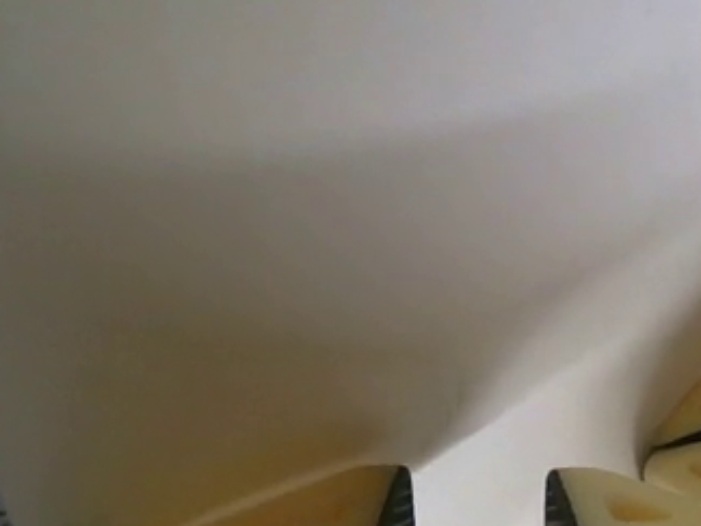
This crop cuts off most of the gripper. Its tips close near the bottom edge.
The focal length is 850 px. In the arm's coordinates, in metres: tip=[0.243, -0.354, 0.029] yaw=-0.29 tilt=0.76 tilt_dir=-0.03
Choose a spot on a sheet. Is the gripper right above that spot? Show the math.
Sheet: at (412, 1)
Spot straight below the gripper: (404, 456)
Error right in the picture ≈ 0.001 m
Error up in the picture ≈ 0.055 m
Picture right, in the arm's axes = (cos(yaw), sin(yaw)) = (cos(-0.29), sin(-0.29)) = (0.958, -0.286)
Picture up, in the arm's axes = (-sin(yaw), cos(yaw)) = (0.286, 0.958)
Move = error right × picture right + error up × picture up = 0.001 × (0.958, -0.286) + 0.055 × (0.286, 0.958) = (0.017, 0.052) m
Target = tip + move = (0.243, -0.354) + (0.017, 0.052) = (0.260, -0.302) m
Length of the move = √(0.017² + 0.052²) = 0.055 m
Lined up (within 0.02 m)? 0.055 ≥ 0.02, so no
